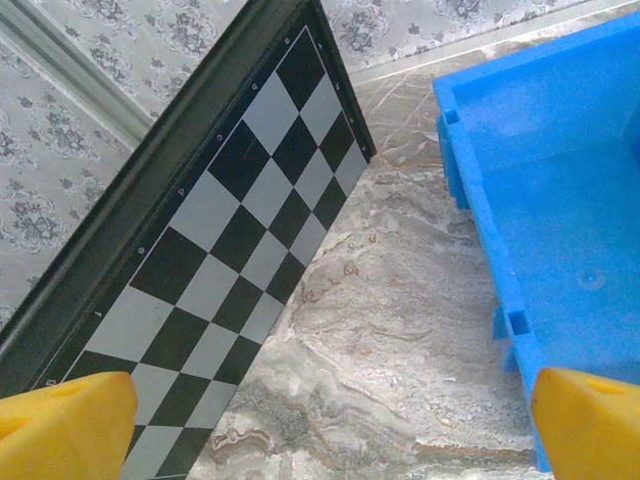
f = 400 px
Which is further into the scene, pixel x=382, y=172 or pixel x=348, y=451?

pixel x=382, y=172

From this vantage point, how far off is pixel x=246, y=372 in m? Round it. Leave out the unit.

0.35

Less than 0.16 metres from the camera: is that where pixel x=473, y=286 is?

nope

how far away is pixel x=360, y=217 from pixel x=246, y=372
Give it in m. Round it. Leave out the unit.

0.17

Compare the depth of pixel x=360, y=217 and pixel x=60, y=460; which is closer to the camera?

pixel x=60, y=460

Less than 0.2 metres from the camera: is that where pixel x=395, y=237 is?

nope

